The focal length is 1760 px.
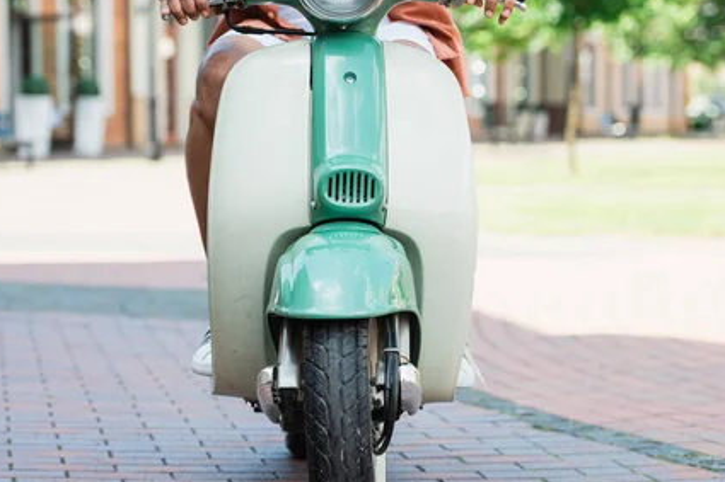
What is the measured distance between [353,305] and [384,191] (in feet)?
1.21

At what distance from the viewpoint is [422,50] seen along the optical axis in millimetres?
4058

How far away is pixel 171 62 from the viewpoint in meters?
35.1

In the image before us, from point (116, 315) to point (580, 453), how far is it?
3.79 m

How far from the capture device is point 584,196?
60.3 ft

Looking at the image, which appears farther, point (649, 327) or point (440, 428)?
point (649, 327)

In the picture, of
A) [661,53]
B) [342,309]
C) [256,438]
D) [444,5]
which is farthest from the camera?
[661,53]

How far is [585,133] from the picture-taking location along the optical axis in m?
52.8

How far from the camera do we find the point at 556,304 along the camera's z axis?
9.03 metres

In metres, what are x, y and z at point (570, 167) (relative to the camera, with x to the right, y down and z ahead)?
(2.89, -1.02, 24.43)

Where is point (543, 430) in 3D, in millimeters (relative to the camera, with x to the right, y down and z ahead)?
(580, 608, 5646)

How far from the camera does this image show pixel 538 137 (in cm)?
4408

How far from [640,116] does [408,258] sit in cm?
5349

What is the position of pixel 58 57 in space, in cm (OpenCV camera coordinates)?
(-530, -322, 3070)

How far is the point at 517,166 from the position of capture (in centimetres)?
2776

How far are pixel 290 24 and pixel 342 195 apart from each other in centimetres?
69

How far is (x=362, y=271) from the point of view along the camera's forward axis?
3.59 m

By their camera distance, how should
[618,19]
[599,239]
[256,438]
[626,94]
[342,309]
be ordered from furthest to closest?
[626,94]
[618,19]
[599,239]
[256,438]
[342,309]

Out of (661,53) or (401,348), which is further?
(661,53)

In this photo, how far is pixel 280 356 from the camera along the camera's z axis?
3705 millimetres

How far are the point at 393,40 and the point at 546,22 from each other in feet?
66.5

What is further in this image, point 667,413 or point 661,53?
point 661,53

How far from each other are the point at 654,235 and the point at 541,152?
22.0 meters
